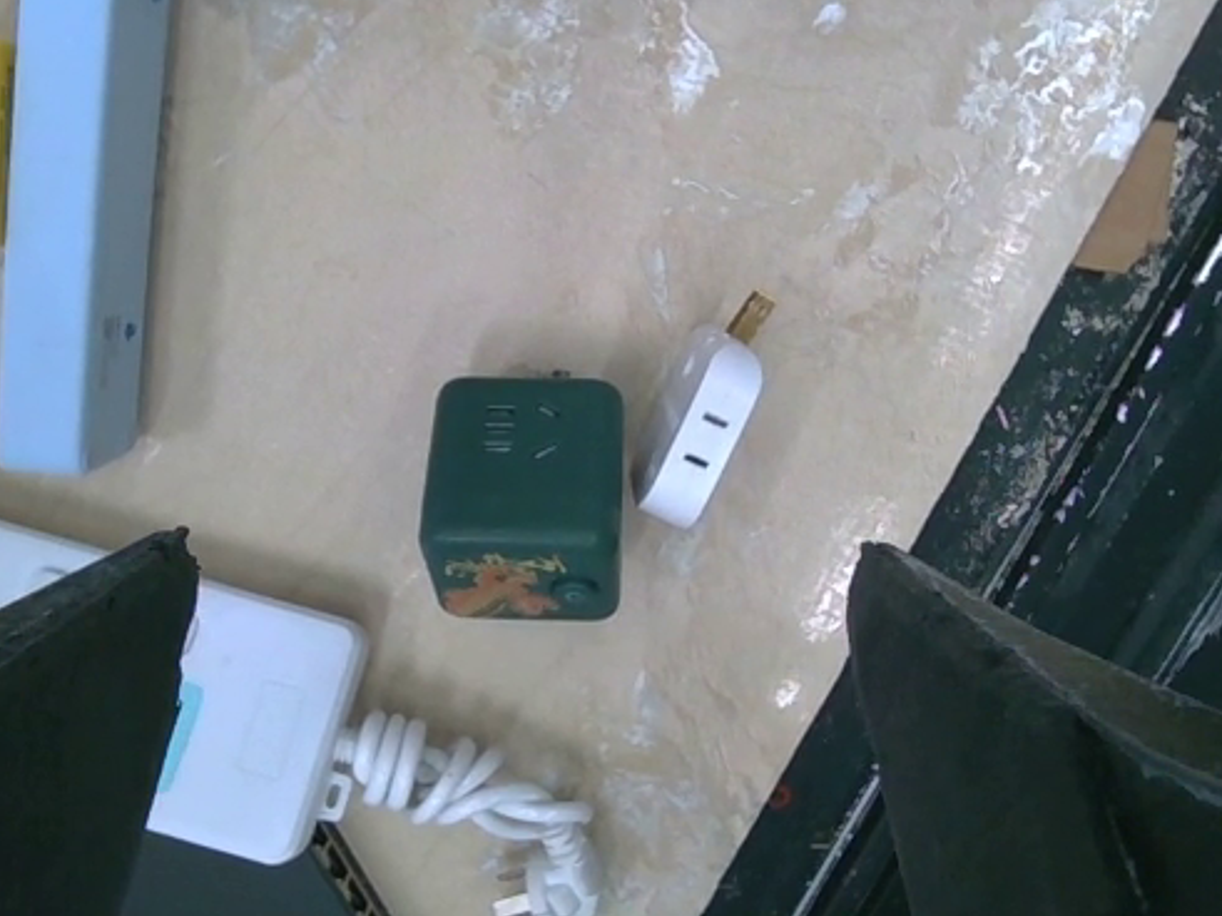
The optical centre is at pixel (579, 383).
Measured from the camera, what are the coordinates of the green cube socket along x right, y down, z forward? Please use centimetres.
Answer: (-1.6, 2.9, 30.3)
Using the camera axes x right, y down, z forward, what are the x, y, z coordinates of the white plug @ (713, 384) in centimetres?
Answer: (3.7, 0.1, 29.8)
